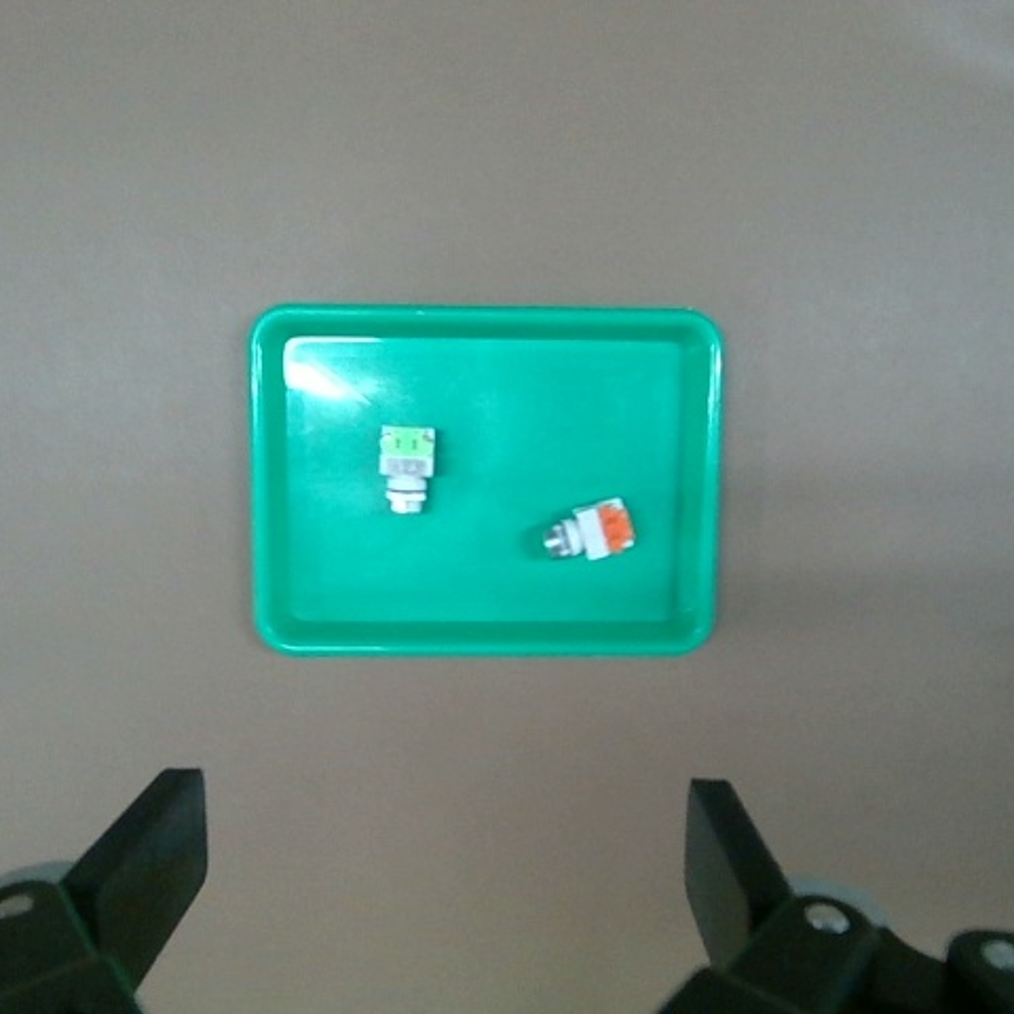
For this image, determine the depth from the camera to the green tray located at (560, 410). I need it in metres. Roughly 0.61 metres from the viewpoint.
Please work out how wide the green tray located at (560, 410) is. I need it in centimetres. Maybe 34 centimetres.
